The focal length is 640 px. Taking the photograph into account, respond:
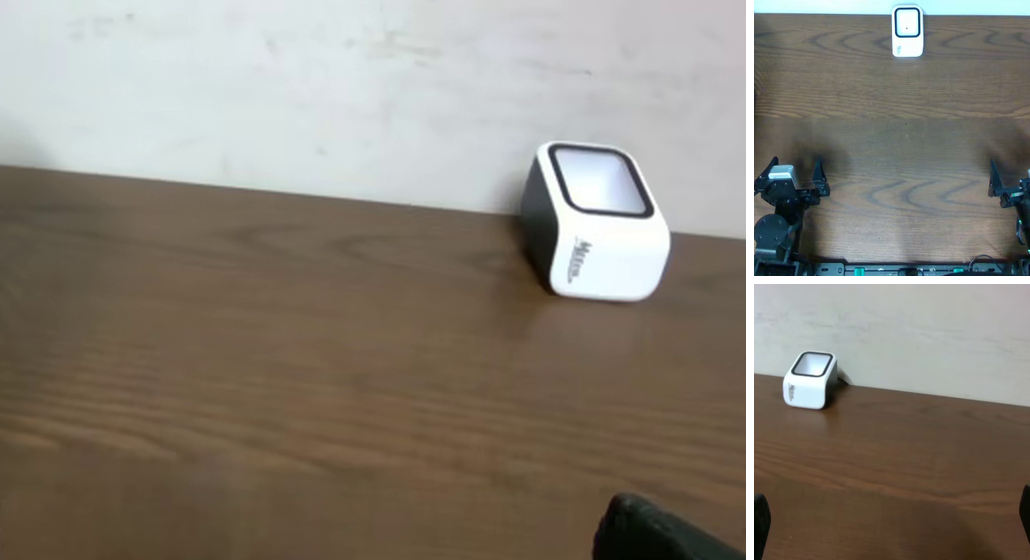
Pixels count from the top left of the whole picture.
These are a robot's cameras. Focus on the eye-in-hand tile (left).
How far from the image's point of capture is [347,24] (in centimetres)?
53.6

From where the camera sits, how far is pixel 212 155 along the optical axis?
57.9 cm

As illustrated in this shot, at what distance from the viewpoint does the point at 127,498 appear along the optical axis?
0.282 meters

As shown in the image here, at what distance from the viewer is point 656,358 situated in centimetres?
45.6

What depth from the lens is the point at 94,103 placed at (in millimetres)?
546

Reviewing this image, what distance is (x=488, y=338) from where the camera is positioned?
445mm

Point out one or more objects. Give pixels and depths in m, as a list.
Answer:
- scanner [597, 221]: 0.490 m

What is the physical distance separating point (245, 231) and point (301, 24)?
0.586 feet

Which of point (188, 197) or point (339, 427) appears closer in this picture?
point (339, 427)

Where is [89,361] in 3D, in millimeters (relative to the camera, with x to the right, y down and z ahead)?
(-168, 48, 357)

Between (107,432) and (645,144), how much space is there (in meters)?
0.524

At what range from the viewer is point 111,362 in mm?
359

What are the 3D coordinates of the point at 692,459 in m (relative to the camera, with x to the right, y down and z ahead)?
(0.175, 0.100, 0.374)

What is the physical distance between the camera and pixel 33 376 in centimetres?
33.7

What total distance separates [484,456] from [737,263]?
38.8cm

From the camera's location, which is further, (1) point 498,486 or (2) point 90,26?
(2) point 90,26

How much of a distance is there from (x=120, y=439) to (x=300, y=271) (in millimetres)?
208

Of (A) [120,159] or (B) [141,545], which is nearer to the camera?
(B) [141,545]
